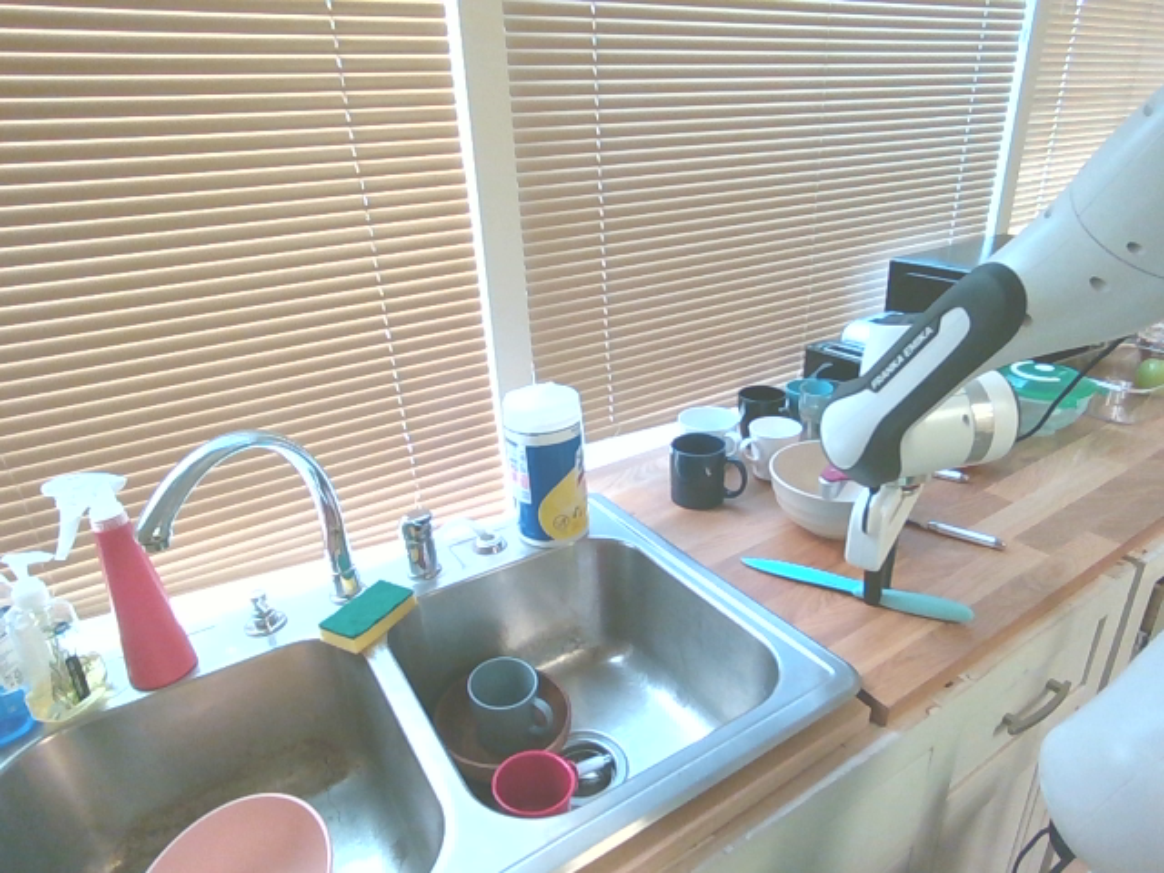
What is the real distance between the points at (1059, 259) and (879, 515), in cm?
33.2
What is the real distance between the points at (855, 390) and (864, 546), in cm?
20.0
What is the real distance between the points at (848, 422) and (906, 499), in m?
0.238
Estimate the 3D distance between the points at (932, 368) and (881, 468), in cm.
11.4
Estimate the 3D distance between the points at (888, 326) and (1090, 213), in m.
0.276
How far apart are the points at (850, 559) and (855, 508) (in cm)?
5.7
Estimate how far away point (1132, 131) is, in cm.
41.8
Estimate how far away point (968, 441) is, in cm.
64.2
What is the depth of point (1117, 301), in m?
0.461
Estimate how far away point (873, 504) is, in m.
0.747
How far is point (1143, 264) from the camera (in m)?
0.434
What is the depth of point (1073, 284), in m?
0.469
